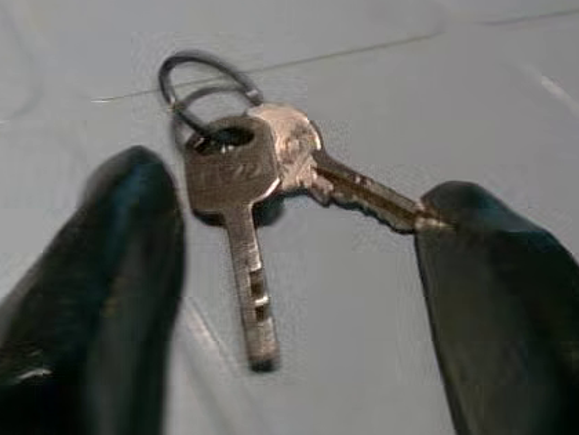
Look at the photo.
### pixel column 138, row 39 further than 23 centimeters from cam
no

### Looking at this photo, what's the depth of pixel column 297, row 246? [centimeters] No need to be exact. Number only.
10

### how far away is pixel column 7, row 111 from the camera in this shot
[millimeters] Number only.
114

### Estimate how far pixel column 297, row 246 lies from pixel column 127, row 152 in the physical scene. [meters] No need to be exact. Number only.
0.04

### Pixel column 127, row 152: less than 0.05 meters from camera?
no

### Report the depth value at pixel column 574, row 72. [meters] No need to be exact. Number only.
0.14

